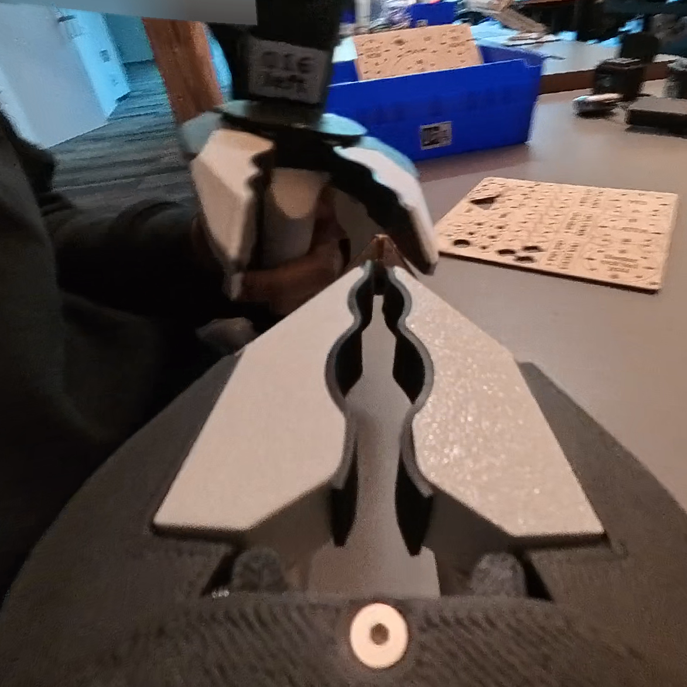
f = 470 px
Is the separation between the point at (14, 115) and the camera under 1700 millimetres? No
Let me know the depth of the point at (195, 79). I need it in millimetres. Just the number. 1796
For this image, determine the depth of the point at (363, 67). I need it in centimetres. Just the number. 66.3
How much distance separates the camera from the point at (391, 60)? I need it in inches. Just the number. 26.2
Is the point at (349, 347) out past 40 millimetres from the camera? Yes
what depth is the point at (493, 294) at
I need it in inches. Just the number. 13.0
